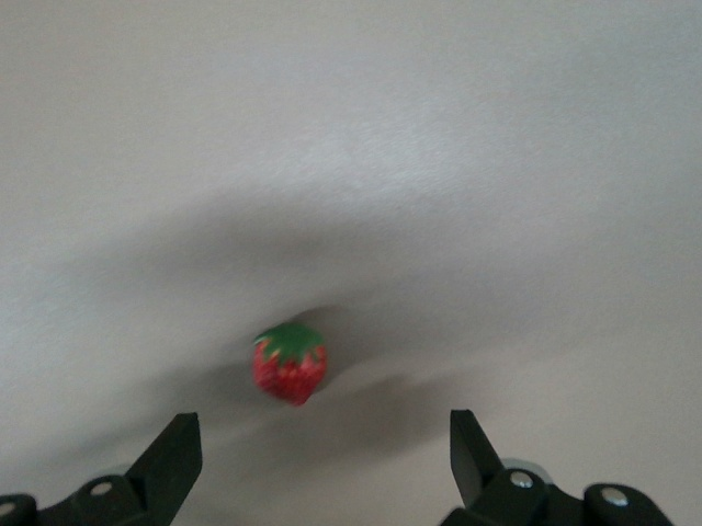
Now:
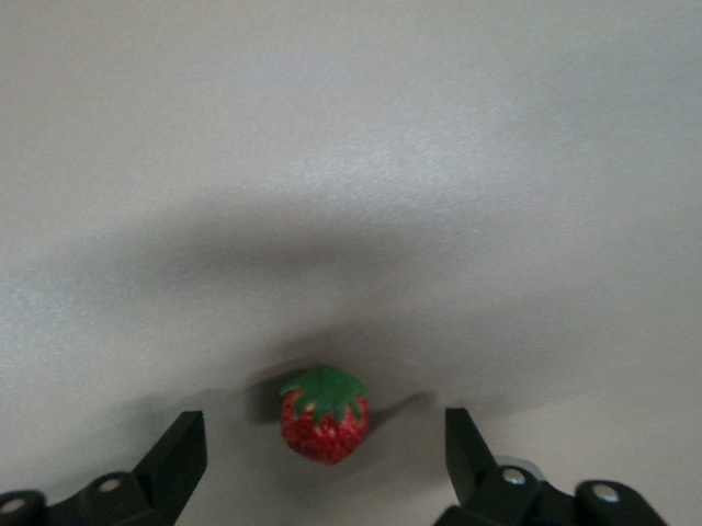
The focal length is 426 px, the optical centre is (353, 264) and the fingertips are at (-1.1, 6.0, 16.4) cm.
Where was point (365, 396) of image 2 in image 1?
[324, 344]
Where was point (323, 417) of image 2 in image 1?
[286, 361]
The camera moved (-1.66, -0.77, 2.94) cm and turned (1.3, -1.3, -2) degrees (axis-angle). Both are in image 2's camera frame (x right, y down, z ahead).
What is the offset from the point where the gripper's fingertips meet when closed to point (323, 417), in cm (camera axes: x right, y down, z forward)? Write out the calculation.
Match in image 1: (286, 361)
Lens distortion: small
Without the rotation = (286, 361) rotated by (-1.3, 1.3, 2) degrees = (292, 369)
Disparity in y = 369 - 417 = -48 px
Pixels from centre = 369 - 264 = 105 px
Depth = (focal length * move down - pixels from centre * move ahead) / disparity = (426 * (-0.77) - 105 * 2.94) / (-48) = (-328.02 - 308.7) / (-48) = -636.72 / (-48) = 13.3 cm
Right of the camera = (x - centre x) * depth / focal length = (323 - 353) * 13.3 / 426 = -0.9 cm
Down from the camera = (y - centre y) * depth / focal length = (417 - 264) * 13.3 / 426 = 4.8 cm
From the fingertips = (right, down, depth) - fingertips = (-0.9, 4.8, 13.3) - (-1.1, 6.0, 16.4) = (0.2, -1.2, -3.1) cm
Would the fingertips close on that exact spot? maybe
